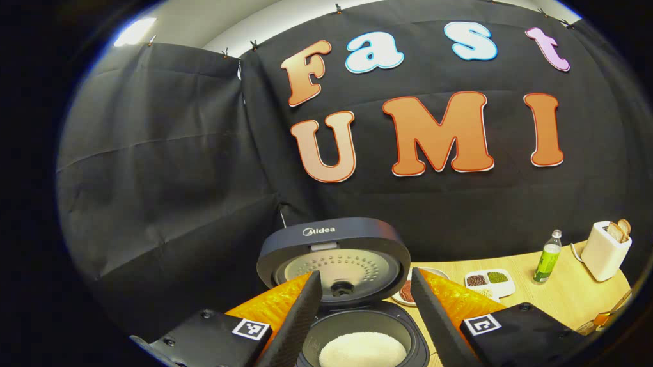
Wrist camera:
Q: Distance from the spot at pixel [394, 207] to the spot at pixel [534, 170]?
a: 37 centimetres
b: 58 centimetres
A: b
Q: Which is closer to the camera if you compare the spot at pixel [425, 91] and the spot at pixel [394, 207]?
a: the spot at pixel [394, 207]
b: the spot at pixel [425, 91]
A: b
Q: The spot at pixel [449, 129] — depth?
a: 58 centimetres
b: 175 centimetres
c: 101 centimetres
d: 34 centimetres
A: a
Q: What's the z-distance of the spot at pixel [240, 300] from the camera?
a: 44 centimetres
b: 129 centimetres
c: 25 centimetres
d: 75 centimetres
A: d
Q: If you measured from the camera, would the spot at pixel [450, 174] or the spot at pixel [386, 270] be closer?
a: the spot at pixel [386, 270]
b: the spot at pixel [450, 174]
A: a
Q: For this image, determine the depth of the spot at pixel [534, 170].
a: 23 centimetres
b: 82 centimetres
c: 43 centimetres
A: c
Q: Between the spot at pixel [240, 300] and the spot at pixel [386, 270], how far is it?
a: 133 centimetres
b: 83 centimetres
c: 213 centimetres
A: b
Q: Please compute the straight-line distance between the spot at pixel [425, 91] and the spot at pixel [450, 174].
a: 9 centimetres
b: 18 centimetres
c: 36 centimetres
d: 5 centimetres
A: c
